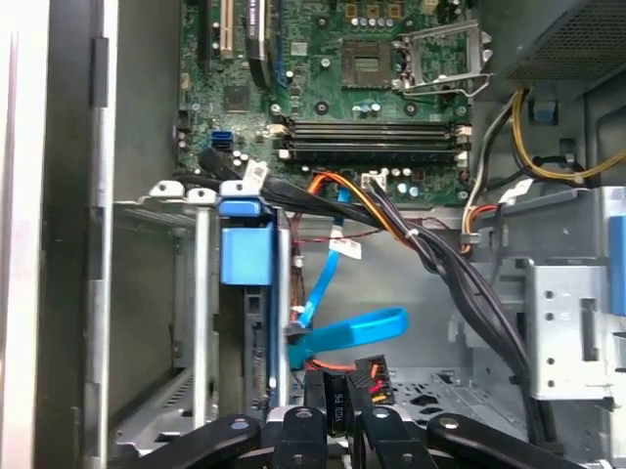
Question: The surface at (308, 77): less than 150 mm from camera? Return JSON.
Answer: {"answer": false}

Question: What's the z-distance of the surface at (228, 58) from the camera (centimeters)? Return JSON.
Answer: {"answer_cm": 32.5}

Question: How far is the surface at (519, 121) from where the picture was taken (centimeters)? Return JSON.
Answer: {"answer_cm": 30.3}

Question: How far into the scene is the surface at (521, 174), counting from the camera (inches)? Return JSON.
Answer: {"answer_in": 12.9}

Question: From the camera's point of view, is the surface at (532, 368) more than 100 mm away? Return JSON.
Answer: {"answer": true}

